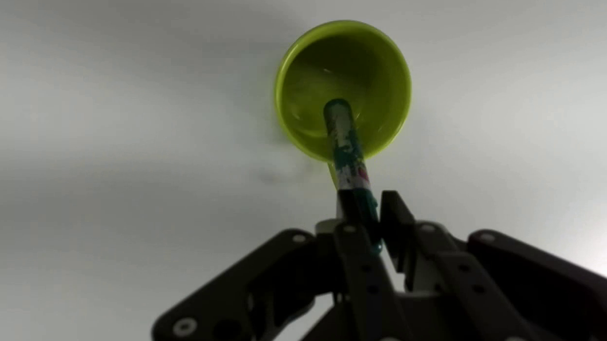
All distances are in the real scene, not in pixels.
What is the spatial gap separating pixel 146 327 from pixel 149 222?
10.6 centimetres

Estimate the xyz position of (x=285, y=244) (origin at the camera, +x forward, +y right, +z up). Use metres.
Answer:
(0.116, -0.006, -0.024)

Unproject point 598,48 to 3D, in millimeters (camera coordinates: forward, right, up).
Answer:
(324, 268, 111)

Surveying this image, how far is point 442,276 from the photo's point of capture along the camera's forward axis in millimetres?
95

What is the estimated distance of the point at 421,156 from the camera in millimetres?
330

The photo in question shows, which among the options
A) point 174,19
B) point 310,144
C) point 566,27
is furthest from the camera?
point 566,27

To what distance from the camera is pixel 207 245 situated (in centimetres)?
32.9

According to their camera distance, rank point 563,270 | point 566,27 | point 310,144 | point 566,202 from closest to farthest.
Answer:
1. point 563,270
2. point 310,144
3. point 566,27
4. point 566,202

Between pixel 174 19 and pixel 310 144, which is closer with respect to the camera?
pixel 310 144

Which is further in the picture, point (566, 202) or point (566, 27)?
point (566, 202)

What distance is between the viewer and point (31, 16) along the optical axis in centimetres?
27.4

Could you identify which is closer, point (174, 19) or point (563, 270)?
point (563, 270)

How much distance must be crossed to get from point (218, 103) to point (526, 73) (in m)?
0.28

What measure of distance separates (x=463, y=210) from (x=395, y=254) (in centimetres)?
23.4

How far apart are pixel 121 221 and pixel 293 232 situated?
0.25 m

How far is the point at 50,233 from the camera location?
0.31 meters

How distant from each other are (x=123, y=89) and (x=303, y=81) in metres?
0.15

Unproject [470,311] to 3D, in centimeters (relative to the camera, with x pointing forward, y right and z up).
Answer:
(8.0, 3.7, -3.2)

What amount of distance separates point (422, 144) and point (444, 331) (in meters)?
0.26

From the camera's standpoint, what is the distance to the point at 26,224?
0.31 meters

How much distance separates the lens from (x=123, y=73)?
28.9 cm

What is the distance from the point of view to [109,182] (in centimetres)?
30.7

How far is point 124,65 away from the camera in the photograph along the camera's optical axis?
28.8 cm
